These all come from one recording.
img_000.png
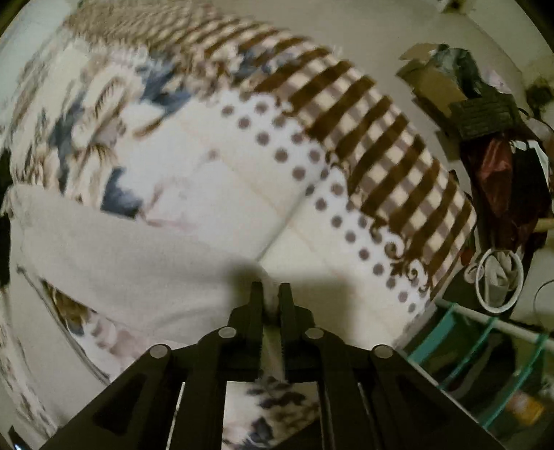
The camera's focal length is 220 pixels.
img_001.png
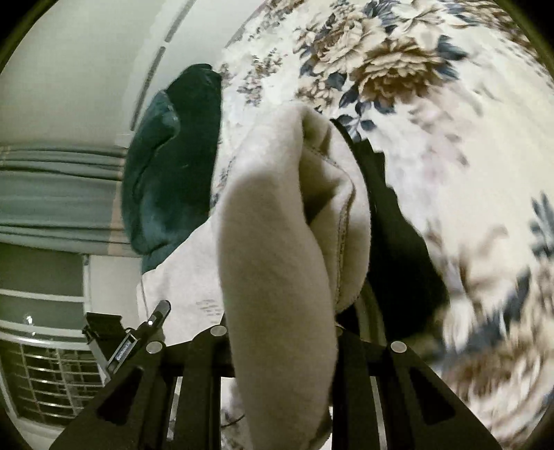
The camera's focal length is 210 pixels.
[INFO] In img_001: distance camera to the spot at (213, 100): 56.9 centimeters.
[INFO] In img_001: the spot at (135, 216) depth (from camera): 73.6 centimeters.
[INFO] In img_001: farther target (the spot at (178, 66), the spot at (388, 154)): The spot at (178, 66).
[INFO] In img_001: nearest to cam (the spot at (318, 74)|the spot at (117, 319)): The spot at (117, 319).
